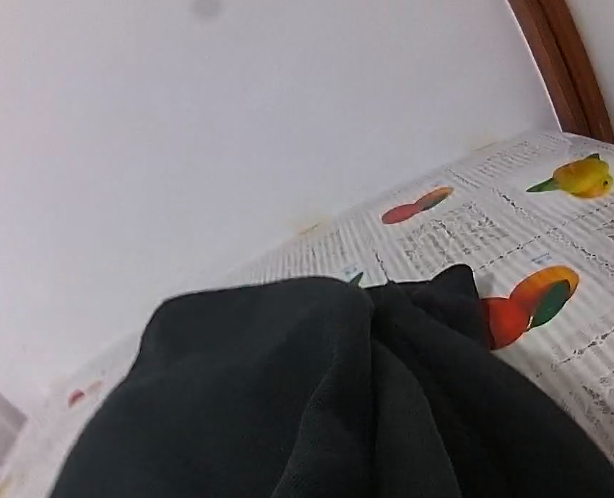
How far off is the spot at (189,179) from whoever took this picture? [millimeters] The spot at (189,179) is at a depth of 564 millimeters.
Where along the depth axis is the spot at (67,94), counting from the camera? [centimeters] The spot at (67,94) appears at a camera distance of 50.8 centimeters.
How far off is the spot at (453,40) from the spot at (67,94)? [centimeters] The straight-line distance between the spot at (67,94) and the spot at (453,40) is 49.4 centimeters.
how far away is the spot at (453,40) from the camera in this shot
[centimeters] In this image, the depth of the spot at (453,40) is roughly 50.1 centimeters.
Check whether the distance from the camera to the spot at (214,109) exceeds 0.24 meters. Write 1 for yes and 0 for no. 1
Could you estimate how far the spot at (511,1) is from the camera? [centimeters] The spot at (511,1) sits 46.5 centimeters from the camera.
